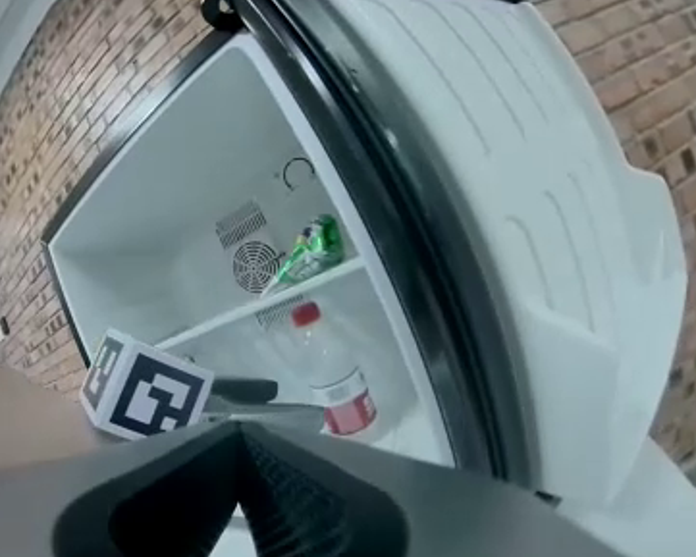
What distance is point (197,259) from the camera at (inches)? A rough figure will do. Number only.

17

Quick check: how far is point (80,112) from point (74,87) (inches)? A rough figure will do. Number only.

5

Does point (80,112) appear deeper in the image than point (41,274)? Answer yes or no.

no

